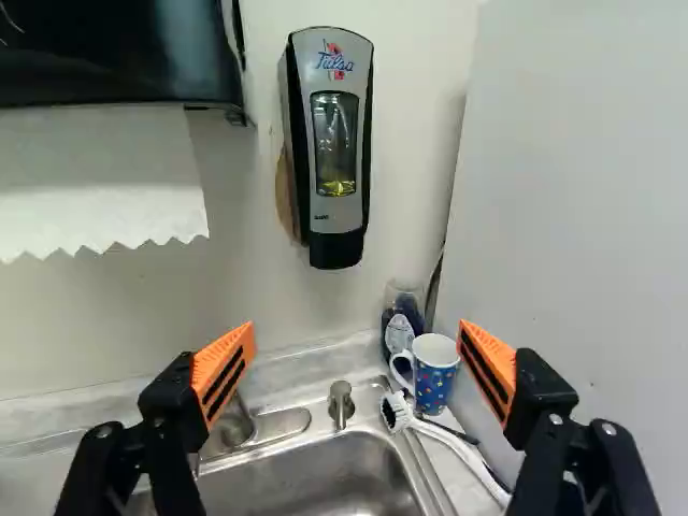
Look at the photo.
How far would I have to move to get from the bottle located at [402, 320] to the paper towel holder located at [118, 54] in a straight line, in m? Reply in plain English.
Close to 0.495 meters.

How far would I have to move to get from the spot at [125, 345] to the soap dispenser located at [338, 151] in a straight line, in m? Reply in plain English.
Close to 0.496 meters.

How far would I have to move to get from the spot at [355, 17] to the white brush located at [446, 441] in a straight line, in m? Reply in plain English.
Close to 0.679 meters.

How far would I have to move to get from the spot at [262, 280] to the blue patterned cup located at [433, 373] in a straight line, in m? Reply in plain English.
Close to 0.353 meters.

